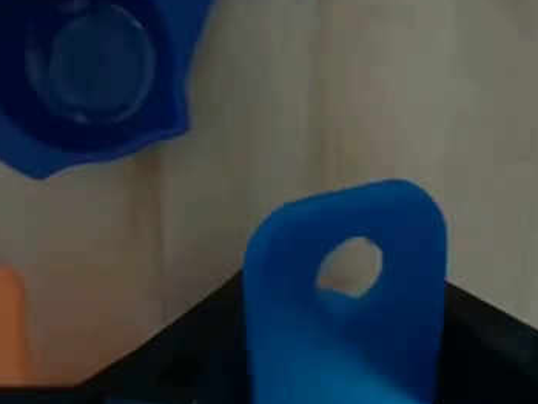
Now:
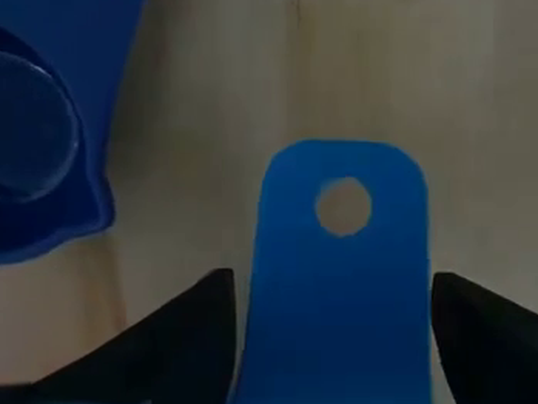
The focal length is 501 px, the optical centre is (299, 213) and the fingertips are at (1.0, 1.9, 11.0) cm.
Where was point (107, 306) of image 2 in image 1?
[147, 224]
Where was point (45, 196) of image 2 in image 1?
[125, 119]
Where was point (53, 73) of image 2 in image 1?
[154, 22]
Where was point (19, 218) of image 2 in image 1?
[103, 131]
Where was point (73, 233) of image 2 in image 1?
[158, 136]
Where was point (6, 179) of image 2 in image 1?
[89, 104]
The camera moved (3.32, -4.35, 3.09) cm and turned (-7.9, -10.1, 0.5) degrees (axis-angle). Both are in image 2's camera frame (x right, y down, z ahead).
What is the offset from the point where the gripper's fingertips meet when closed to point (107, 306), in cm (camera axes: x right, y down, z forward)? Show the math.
Same point in image 1: (147, 224)
Lens distortion: small
With the camera's turn undone = (147, 224) rotated by (7.9, 10.1, -0.5) degrees = (239, 156)
Shift in y = 156 - 306 = -150 px
Pixels from centre = 156 - 213 = -57 px
Depth = (focal length * move down - pixels from centre * move ahead) / shift = (501 * (-4.35) - (-57) * 3.09) / (-150) = (-2179.35 - (-176.13)) / (-150) = -2003.22 / (-150) = 13.4 cm
Right of the camera = (x - centre x) * depth / focal length = (107 - 299) * 13.4 / 501 = -5.1 cm
Down from the camera = (y - centre y) * depth / focal length = (306 - 213) * 13.4 / 501 = 2.5 cm
From the fingertips = (right, down, depth) - fingertips = (-5.1, 2.5, 13.4) - (1.0, 1.9, 11.0) = (-6.1, 0.6, 2.4) cm
Between the fingers? no
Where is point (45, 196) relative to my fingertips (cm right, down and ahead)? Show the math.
Same point in image 1: (125, 119)
Lens distortion: small
With the camera's turn undone = (125, 119) rotated by (7.9, 10.1, -0.5) degrees = (214, 52)
Shift in x = 214 - 45 = 169 px
Pixels from centre = 214 - 299 = -85 px
Depth = (focal length * move right - pixels from centre * move ahead) / shift = (501 * 3.32 - (-85) * 3.09) / 169 = (1663.32 - (-262.65)) / 169 = 1925.97 / 169 = 11.4 cm
Right of the camera = (x - centre x) * depth / focal length = (45 - 299) * 11.4 / 501 = -5.8 cm
Down from the camera = (y - centre y) * depth / focal length = (196 - 213) * 11.4 / 501 = -0.4 cm
From the fingertips = (right, down, depth) - fingertips = (-5.8, -0.4, 11.4) - (1.0, 1.9, 11.0) = (-6.8, -2.3, 0.4) cm
Between the fingers? no
